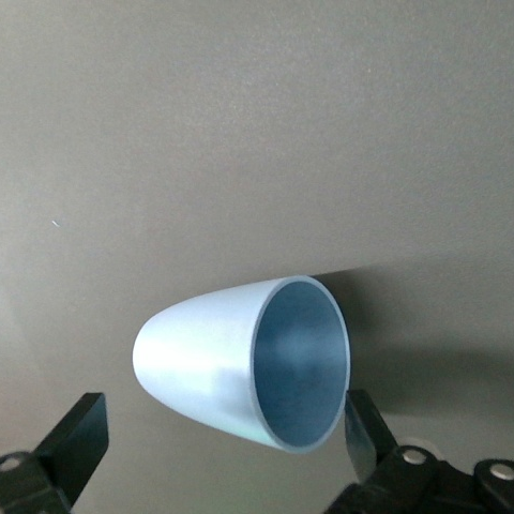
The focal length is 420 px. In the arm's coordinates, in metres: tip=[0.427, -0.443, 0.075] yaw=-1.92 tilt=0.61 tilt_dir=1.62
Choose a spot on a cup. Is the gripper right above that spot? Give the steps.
Cup: pixel (248, 359)
Spot straight below the gripper: (234, 412)
Offset right in the image ≈ 0.007 m
Offset up in the image ≈ 0.026 m
Image right, in the arm's axes = (cos(yaw), sin(yaw)) = (cos(-1.92), sin(-1.92)) = (-0.342, -0.940)
Image up, in the arm's axes = (-sin(yaw), cos(yaw)) = (0.940, -0.342)
Move = offset right * image right + offset up * image up = 0.007 * (-0.342, -0.940) + 0.026 * (0.940, -0.342) = (0.022, -0.015) m
Goal = tip + move = (0.427, -0.443) + (0.022, -0.015) = (0.449, -0.458) m
Length of the move = sqrt(0.022^2 + (-0.015)^2) = 0.027 m
Lined up (within 0.02 m)? 0.027 >= 0.02, so no
